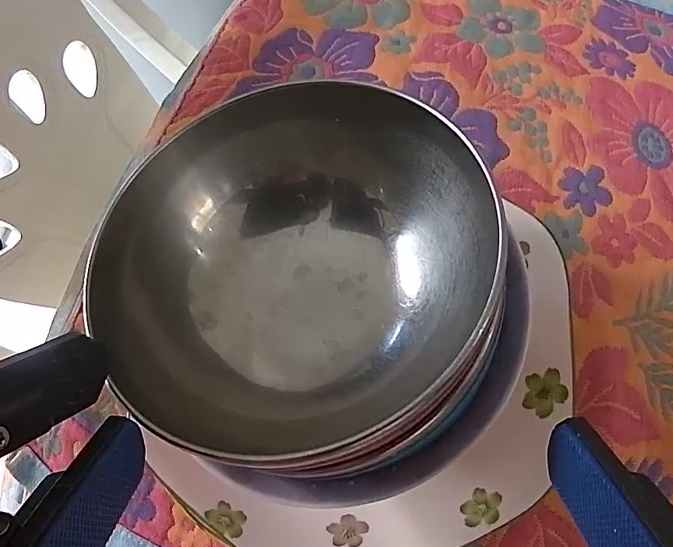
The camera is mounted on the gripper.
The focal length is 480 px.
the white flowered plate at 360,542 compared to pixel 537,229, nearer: white flowered plate at 360,542
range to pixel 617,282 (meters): 0.223
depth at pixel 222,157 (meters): 0.159
